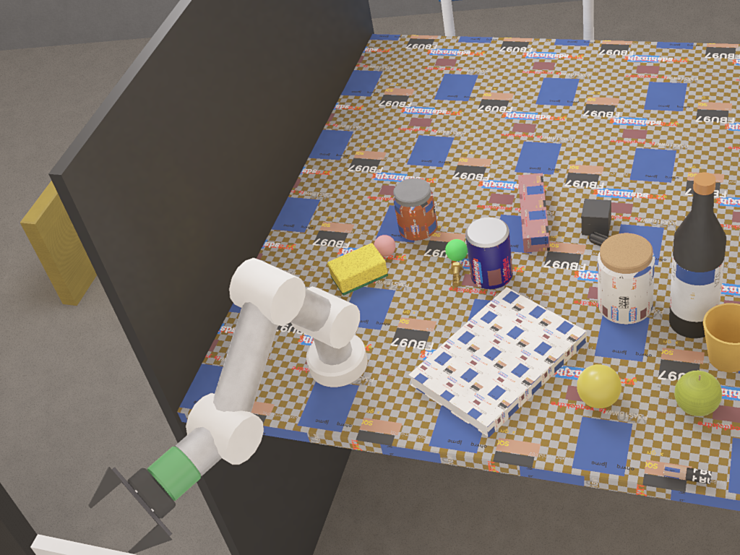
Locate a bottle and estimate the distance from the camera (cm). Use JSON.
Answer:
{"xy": [697, 261], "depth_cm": 156.8}

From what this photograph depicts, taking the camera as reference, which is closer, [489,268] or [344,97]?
[489,268]

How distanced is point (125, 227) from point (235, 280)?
0.182 meters

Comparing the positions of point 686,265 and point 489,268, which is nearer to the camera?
point 686,265

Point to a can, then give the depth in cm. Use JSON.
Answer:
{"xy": [489, 253], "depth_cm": 176.6}

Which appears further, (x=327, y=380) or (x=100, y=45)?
(x=100, y=45)

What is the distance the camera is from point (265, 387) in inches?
69.16

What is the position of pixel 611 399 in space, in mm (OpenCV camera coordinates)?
(364, 184, 1583)

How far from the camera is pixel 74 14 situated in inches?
165.67

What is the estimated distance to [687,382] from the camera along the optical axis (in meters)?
1.554

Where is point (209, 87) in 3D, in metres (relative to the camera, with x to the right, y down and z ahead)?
(-0.266, -0.314, 1.744)

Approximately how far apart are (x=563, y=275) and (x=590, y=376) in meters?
0.288

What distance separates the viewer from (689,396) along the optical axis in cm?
154.5

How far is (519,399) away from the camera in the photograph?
1.632 m

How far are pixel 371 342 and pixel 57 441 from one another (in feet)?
4.478

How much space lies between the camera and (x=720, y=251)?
156.0 cm

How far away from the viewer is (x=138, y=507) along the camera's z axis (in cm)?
262.2

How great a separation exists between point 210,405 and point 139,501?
162mm

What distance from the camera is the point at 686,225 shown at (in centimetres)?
155.7
